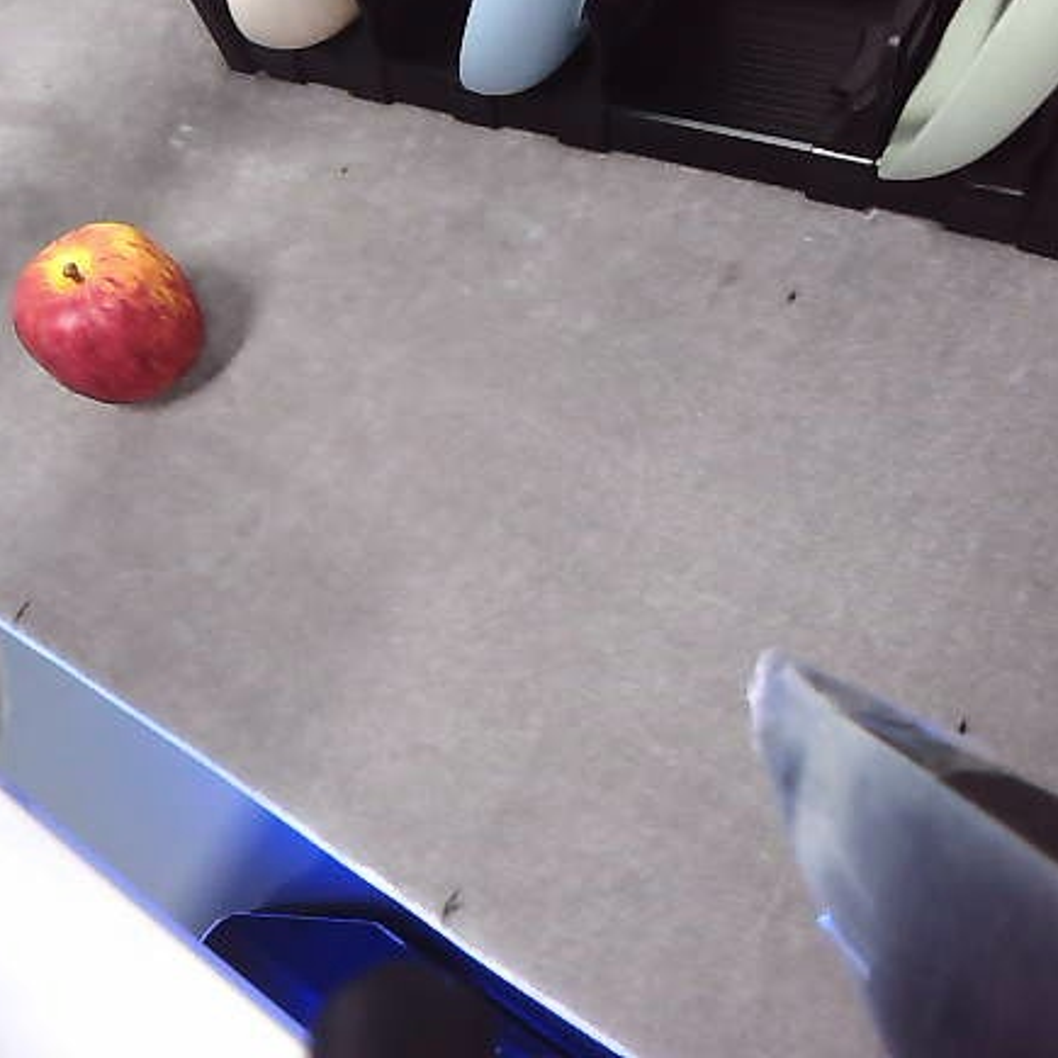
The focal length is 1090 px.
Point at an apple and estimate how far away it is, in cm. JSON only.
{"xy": [105, 310], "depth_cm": 43.9}
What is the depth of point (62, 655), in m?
0.441
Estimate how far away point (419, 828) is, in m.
0.364
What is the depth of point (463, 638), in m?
0.388
